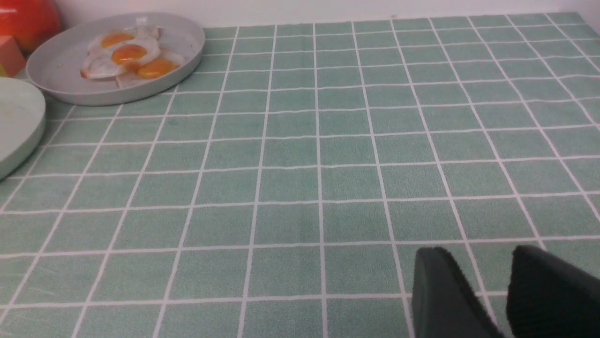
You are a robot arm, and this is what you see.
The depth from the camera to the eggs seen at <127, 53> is 0.46 meters.
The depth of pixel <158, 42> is 0.51 meters.
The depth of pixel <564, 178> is 0.33 meters.
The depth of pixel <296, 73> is 0.46 meters.
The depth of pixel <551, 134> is 0.37 meters.
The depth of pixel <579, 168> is 0.33 meters.
